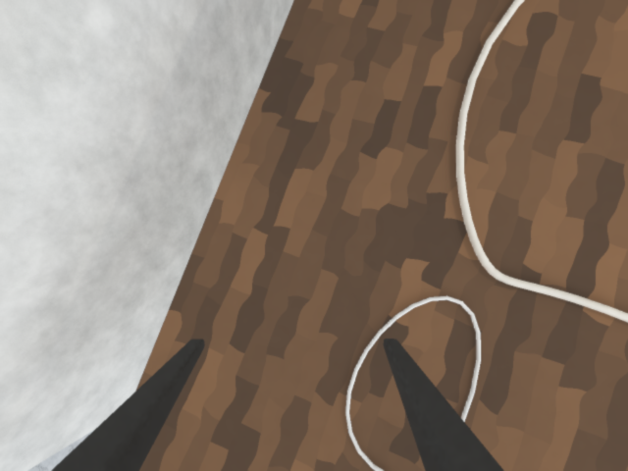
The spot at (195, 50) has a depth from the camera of 0.558 meters.
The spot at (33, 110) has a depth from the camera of 0.348 meters.
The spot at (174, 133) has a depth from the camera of 0.578 meters.
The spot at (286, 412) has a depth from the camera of 0.244 meters.
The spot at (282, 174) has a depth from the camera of 0.273 meters.
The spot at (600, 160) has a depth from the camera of 0.240 meters.
